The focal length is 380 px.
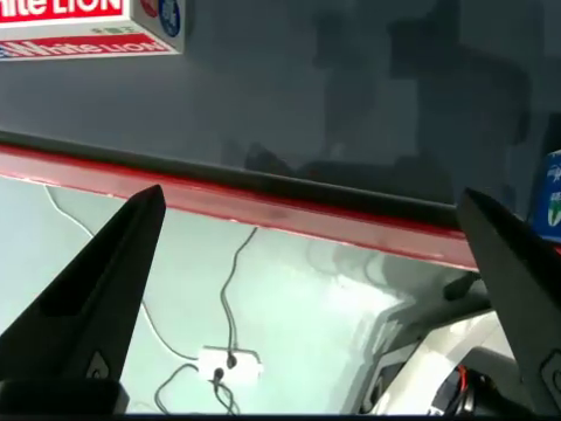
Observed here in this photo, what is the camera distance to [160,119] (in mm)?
200

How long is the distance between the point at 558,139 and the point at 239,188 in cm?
14.6

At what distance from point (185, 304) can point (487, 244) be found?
3.936 ft

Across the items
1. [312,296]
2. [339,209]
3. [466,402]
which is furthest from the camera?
[312,296]

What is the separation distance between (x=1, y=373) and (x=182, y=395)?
1380 millimetres

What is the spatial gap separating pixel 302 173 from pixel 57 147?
0.145m

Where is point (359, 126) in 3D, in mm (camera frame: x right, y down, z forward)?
(36, -38, 176)

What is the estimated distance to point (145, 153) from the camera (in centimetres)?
20.3

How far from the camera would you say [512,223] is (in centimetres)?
10.5

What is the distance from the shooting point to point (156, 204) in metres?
0.133

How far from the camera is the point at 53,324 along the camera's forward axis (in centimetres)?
7.9

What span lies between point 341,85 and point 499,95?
6.8 centimetres

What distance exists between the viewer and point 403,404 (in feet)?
2.750

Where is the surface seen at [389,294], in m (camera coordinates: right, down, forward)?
(0.301, 0.232, 1.063)

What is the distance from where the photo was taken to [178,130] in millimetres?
198

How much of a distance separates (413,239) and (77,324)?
5.92 inches

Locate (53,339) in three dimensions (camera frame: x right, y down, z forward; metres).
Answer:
(-0.045, 0.025, 0.075)

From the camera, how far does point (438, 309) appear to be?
1.038m

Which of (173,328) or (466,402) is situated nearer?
(466,402)

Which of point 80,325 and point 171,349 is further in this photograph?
point 171,349

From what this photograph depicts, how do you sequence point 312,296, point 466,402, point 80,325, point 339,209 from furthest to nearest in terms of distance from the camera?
point 312,296, point 466,402, point 339,209, point 80,325

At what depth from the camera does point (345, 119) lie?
0.178 m

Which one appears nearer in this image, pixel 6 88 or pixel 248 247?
pixel 6 88
